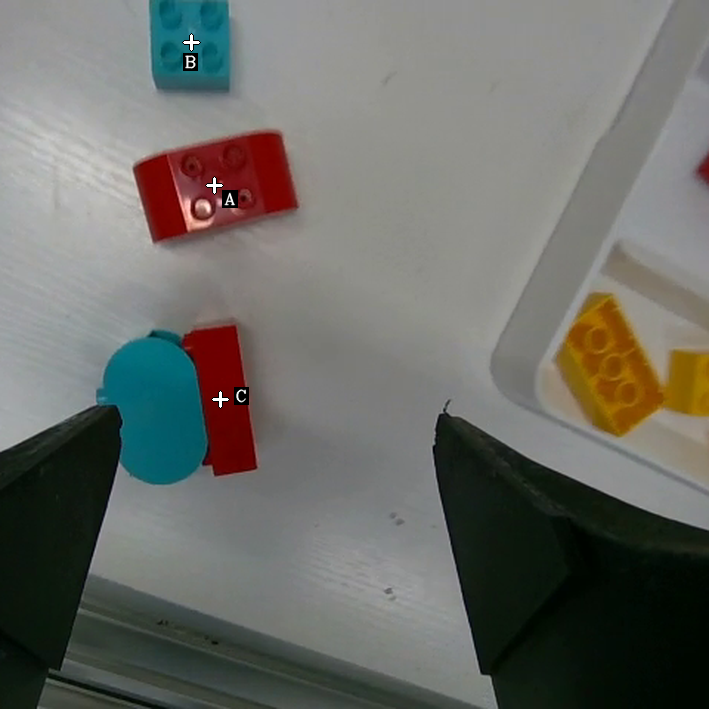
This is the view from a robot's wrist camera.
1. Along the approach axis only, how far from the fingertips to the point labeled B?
Approx. 16.2 cm.
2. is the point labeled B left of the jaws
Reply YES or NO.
YES.
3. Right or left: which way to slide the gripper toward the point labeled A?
Left.
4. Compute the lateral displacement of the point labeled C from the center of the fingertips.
Left: 2.6 cm.
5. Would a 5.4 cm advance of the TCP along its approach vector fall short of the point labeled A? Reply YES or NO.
YES.
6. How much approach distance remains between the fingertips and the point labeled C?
Approx. 5.9 cm.
